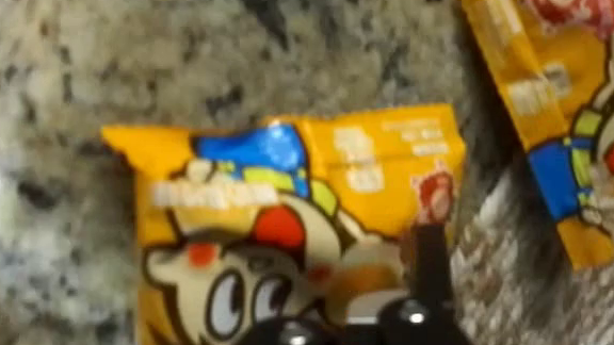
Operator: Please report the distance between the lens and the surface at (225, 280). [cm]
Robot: 15.0 centimeters or so.
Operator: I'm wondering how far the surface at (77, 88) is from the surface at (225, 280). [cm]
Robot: Around 4.3 centimeters.
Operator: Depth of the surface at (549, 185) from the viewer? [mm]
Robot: About 204 millimeters from the camera.
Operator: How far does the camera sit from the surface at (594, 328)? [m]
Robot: That's 0.259 meters.
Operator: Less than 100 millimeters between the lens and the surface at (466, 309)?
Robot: Nope.
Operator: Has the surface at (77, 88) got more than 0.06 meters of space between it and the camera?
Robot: Yep.
